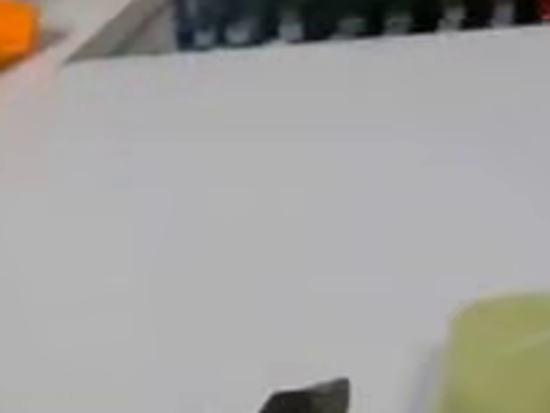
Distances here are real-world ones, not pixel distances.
(1) How far is the spot at pixel (36, 221) away from the spot at pixel (441, 63)?
Solution: roughly 239 millimetres
(2) How far is the spot at pixel (183, 360) away from the spot at pixel (191, 323)?
Solution: roughly 21 millimetres
(3) How far is the spot at pixel (81, 68) away from the spot at pixel (226, 9)?
Solution: roughly 749 millimetres
(4) Estimate the distance between the camera and the spot at pixel (226, 9).
Solution: roughly 1338 millimetres
